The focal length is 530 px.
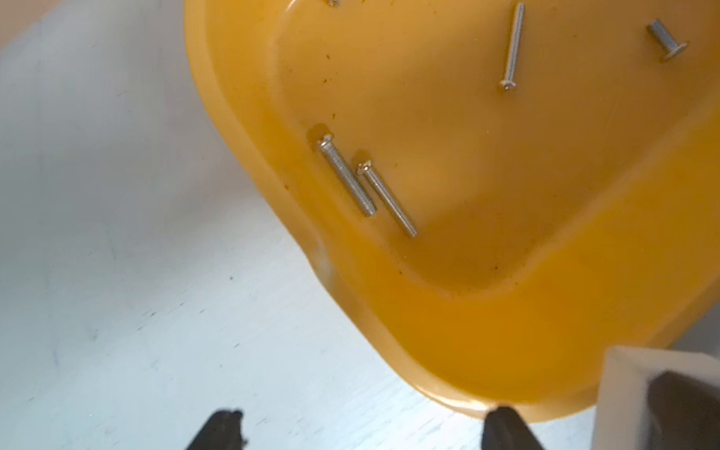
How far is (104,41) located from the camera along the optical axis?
0.626 feet

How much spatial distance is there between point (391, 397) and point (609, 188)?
11.4 cm

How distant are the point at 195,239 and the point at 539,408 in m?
0.128

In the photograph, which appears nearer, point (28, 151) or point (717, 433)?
point (717, 433)

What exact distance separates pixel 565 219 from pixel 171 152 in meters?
0.153

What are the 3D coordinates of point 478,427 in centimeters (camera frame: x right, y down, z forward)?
(4.6, 7.1, 21.6)

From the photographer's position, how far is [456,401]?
145mm

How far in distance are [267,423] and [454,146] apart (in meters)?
0.120

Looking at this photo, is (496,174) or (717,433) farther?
(496,174)

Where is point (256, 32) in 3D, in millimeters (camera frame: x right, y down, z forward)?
(-37, -66, 184)

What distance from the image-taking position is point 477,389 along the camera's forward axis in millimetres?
149

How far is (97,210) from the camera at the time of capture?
0.199 meters

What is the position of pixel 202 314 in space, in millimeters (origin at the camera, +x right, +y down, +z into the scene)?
(-58, 29, 205)

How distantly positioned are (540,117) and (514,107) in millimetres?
11

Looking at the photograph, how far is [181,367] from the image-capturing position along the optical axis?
0.679 ft

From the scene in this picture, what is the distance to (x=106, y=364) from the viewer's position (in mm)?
206

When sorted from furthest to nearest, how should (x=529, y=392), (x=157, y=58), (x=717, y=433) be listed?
1. (x=157, y=58)
2. (x=529, y=392)
3. (x=717, y=433)

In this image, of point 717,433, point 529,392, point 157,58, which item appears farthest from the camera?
point 157,58

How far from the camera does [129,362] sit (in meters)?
0.206

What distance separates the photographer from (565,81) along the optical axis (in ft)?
0.661

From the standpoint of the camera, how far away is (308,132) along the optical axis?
196 millimetres

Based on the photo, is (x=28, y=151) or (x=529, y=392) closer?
(x=529, y=392)

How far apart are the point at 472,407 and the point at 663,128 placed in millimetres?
136
